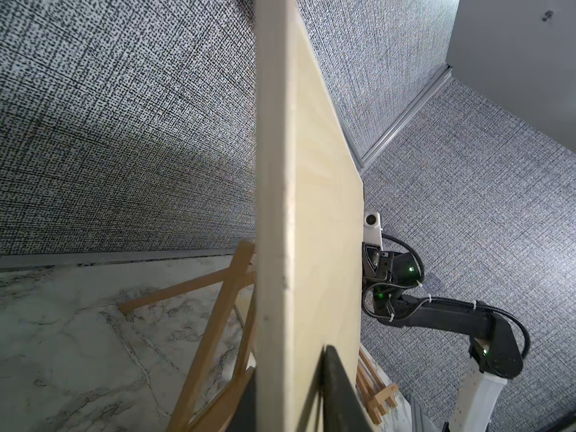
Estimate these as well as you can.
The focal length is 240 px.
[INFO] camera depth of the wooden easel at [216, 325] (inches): 10.4
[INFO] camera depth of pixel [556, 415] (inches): 27.7
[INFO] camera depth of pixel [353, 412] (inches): 2.5
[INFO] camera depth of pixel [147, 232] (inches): 19.7
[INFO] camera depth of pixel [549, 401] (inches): 28.0
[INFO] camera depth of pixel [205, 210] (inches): 23.0
